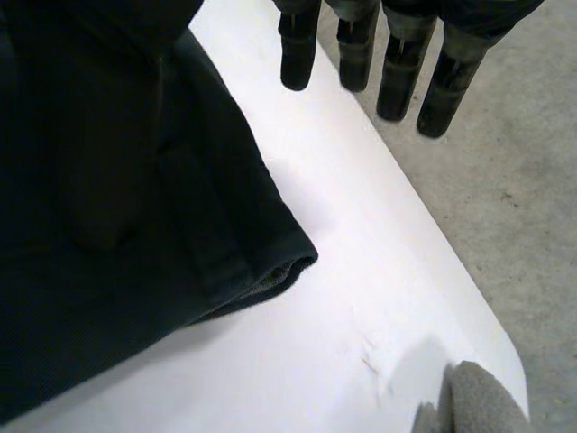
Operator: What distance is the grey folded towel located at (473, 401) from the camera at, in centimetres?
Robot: ~28 centimetres.
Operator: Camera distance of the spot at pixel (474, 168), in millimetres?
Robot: ~535 millimetres.
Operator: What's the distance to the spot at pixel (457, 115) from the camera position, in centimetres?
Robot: ~53 centimetres.
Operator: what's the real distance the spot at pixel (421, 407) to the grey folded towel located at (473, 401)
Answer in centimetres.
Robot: ~5 centimetres.
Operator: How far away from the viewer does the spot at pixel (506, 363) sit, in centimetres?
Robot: ~48 centimetres.
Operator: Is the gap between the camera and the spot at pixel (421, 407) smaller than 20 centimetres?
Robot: No.
